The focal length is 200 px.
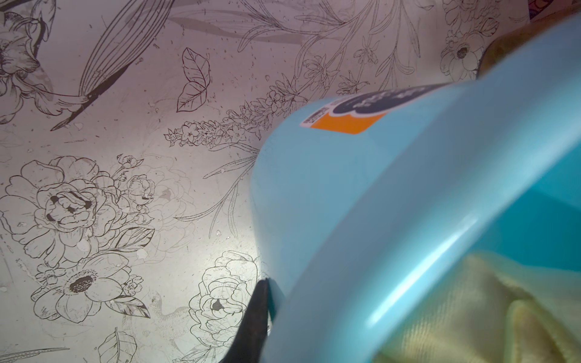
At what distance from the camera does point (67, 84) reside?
7.93 inches

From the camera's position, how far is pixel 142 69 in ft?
0.709

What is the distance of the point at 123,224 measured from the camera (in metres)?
0.230

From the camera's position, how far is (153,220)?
23.8cm

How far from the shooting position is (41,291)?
0.713 feet

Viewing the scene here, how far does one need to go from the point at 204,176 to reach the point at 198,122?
60 millimetres

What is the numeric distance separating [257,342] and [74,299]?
288mm

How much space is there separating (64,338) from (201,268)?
0.520ft

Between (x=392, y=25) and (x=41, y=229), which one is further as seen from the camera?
(x=392, y=25)

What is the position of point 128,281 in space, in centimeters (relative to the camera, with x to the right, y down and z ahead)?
(-18.0, 11.3, 23.9)

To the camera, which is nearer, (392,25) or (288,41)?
(288,41)

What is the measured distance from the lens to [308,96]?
26.9 centimetres

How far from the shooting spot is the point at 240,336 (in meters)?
0.064

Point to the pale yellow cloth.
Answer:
[471,313]

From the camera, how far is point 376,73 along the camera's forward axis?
11.48 inches

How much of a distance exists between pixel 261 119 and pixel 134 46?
14.8 centimetres

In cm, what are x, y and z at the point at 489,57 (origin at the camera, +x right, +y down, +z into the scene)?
(35.2, -19.1, 34.3)
